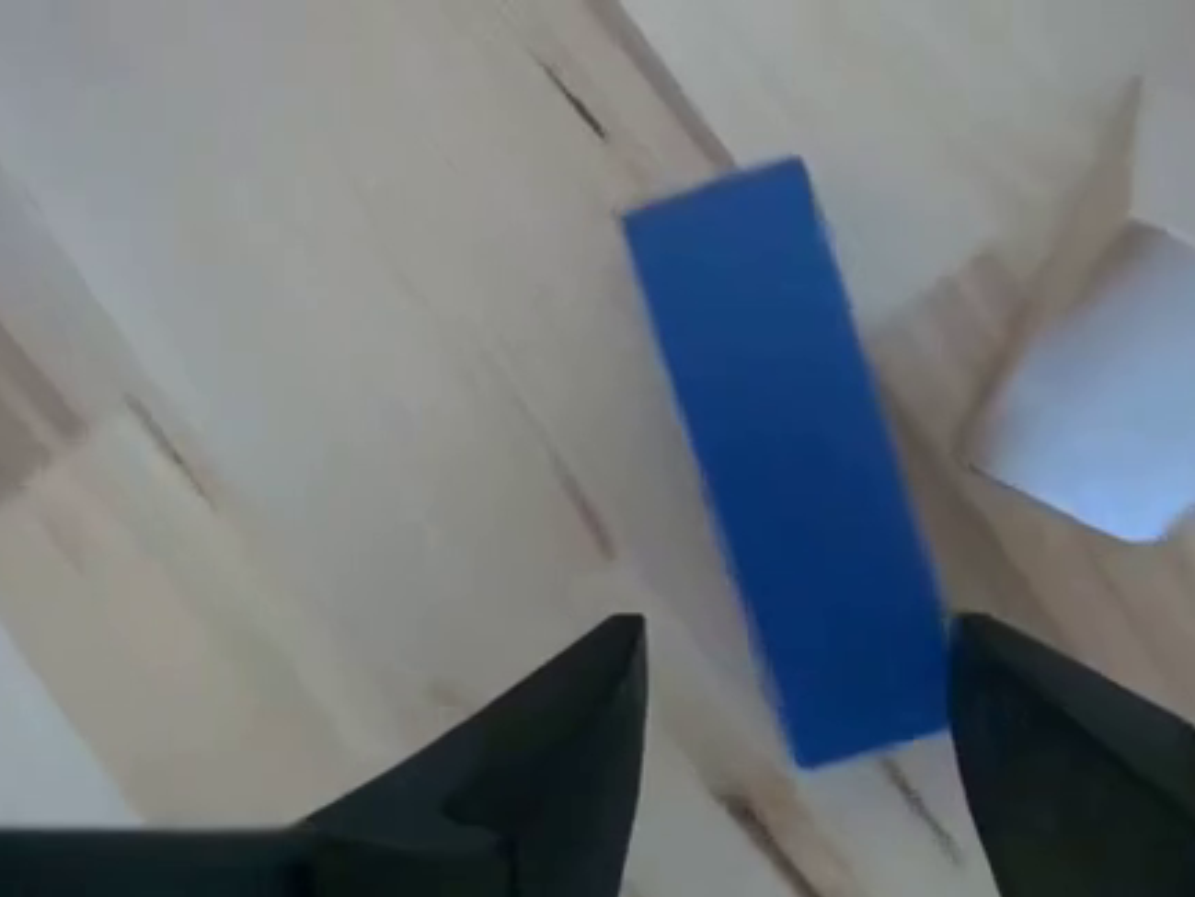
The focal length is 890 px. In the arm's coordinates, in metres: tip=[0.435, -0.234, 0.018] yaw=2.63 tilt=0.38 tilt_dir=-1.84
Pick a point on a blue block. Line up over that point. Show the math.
Blue block: pixel (743, 291)
Spot straight below the gripper: (801, 653)
Offset right in the picture ≈ -0.007 m
Offset up in the picture ≈ 0.043 m
Picture right, in the arm's axes = (cos(yaw), sin(yaw)) = (cos(2.63), sin(2.63)) = (-0.872, 0.490)
Picture up, in the arm's axes = (-sin(yaw), cos(yaw)) = (-0.490, -0.872)
Move = offset right × picture right + offset up × picture up = -0.007 × (-0.872, 0.490) + 0.043 × (-0.490, -0.872) = (-0.015, -0.041) m
New position = tip + move = (0.435, -0.234) + (-0.015, -0.041) = (0.420, -0.275) m
Length of the move = √((-0.015)² + (-0.041)²) = 0.044 m
Lined up before the move (within 0.02 m)? 0.044 ≥ 0.02, so no
